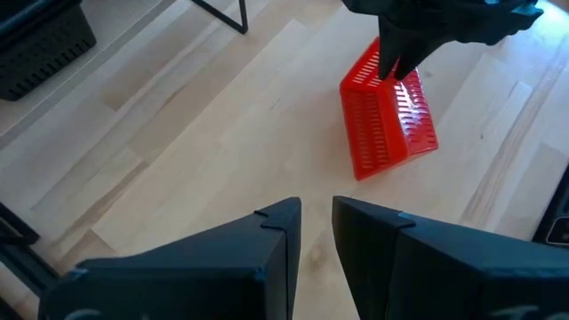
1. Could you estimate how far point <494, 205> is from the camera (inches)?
17.1 in
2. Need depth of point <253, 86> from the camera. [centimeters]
43.1 cm
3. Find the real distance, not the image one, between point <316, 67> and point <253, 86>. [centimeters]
10.6 cm
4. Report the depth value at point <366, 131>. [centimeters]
39.2 cm
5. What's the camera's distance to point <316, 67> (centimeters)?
45.3 cm
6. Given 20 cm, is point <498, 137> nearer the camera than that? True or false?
false
